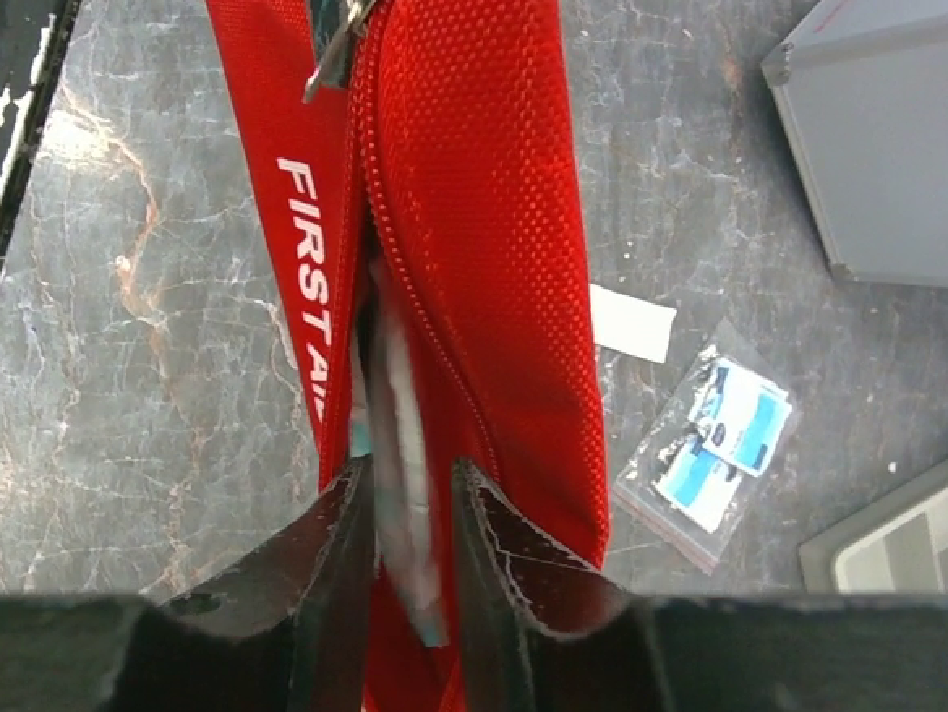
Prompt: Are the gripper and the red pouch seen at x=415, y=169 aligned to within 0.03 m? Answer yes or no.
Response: No

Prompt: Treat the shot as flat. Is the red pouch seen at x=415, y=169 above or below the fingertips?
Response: Above

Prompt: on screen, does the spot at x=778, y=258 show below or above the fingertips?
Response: Above

